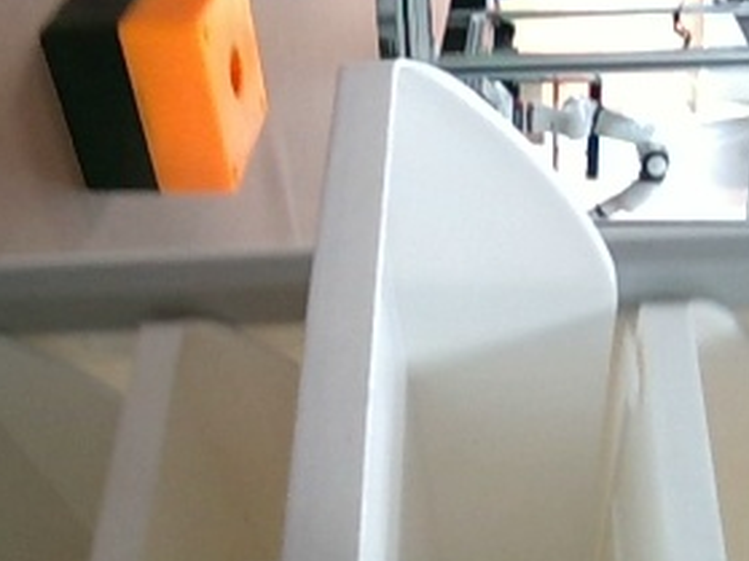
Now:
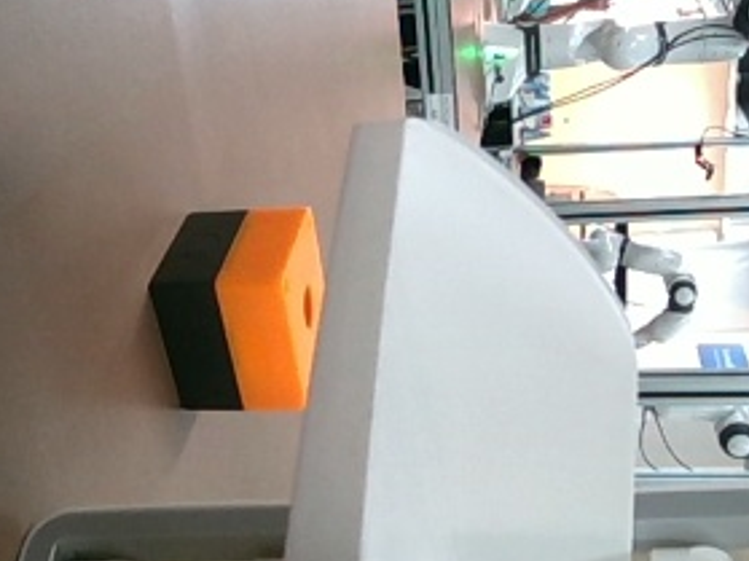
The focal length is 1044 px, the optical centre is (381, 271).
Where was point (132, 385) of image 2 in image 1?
[17, 145]
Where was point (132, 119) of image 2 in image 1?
out of view
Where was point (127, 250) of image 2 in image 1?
out of view
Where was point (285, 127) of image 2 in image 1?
out of view
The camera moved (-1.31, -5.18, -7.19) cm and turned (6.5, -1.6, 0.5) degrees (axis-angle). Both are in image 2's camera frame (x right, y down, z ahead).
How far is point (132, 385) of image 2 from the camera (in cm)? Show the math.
Match in image 1: (17, 145)
Lens distortion: small
Corrected for the turn = (17, 145) rotated by (-6.5, 1.6, -0.5) degrees = (51, 268)
Shift in y = 268 − 385 = -117 px
Pixels from centre = 268 − 271 = -3 px
Depth = (focal length × move down − pixels from centre × move ahead) ÷ shift = (1044 × (-5.18) − (-3) × (-7.19)) ÷ (-117) = (-5407.92 − 21.57) ÷ (-117) = -5429.49 ÷ (-117) = 46.4 cm
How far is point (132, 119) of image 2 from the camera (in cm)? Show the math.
Match in image 1: out of view, so can't triangulate
Depth by eye ≈ 46.8 cm
